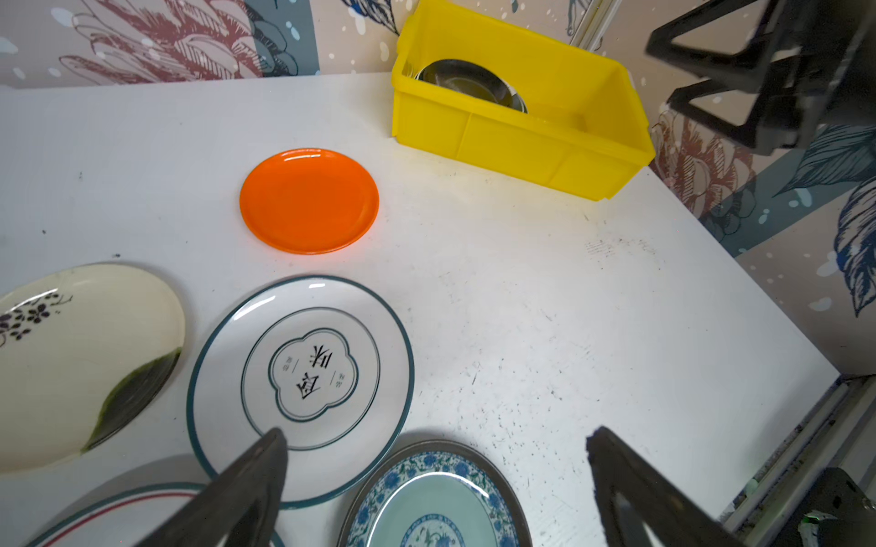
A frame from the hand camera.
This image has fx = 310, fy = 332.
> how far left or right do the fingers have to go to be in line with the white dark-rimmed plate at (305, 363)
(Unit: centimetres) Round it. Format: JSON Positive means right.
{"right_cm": -12}
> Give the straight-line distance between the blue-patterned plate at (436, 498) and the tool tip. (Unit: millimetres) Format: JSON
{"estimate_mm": 209}
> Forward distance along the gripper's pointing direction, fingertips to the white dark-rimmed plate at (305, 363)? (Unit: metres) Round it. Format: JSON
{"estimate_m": 0.15}
